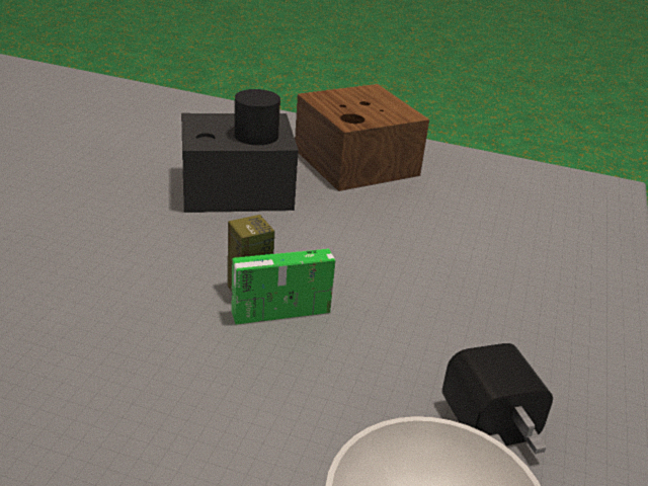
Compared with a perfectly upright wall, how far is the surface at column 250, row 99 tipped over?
89 deg

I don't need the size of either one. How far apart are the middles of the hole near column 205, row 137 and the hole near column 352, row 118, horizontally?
13 cm

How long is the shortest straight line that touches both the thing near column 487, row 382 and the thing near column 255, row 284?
10 cm

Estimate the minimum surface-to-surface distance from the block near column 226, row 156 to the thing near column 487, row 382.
23 cm

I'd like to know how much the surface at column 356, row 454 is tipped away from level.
61 deg

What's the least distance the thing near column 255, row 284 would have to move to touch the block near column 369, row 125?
16 cm

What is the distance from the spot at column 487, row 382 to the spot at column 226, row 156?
28 cm

